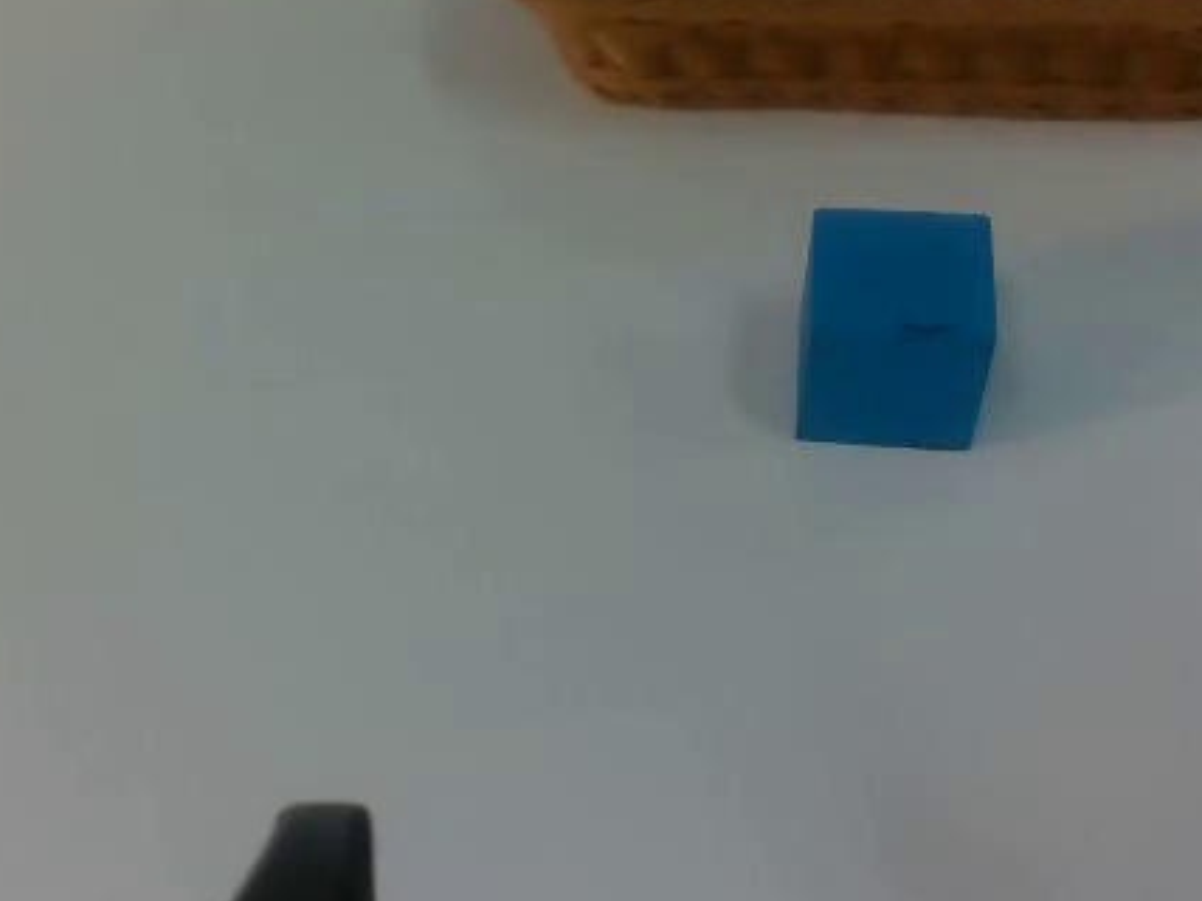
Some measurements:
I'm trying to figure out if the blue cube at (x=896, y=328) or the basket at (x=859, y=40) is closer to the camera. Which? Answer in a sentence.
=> The blue cube is closer.
